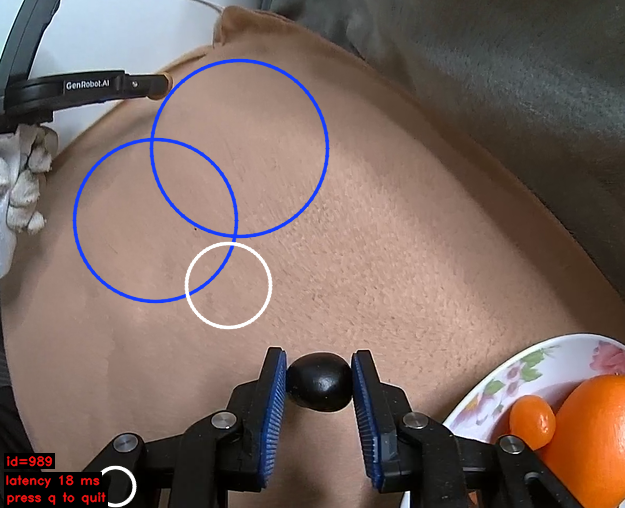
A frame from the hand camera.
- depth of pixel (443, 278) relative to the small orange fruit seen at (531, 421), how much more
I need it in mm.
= 66
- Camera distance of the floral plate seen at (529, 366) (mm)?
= 123
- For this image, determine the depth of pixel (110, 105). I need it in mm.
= 301
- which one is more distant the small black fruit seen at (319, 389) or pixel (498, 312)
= pixel (498, 312)
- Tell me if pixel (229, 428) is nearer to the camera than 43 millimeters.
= Nope
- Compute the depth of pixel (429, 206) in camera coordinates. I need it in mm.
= 192
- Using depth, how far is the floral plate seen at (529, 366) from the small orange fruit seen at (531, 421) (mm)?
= 27
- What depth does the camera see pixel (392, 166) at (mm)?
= 209
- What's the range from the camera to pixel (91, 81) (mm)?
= 148
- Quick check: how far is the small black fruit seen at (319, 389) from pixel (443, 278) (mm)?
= 103
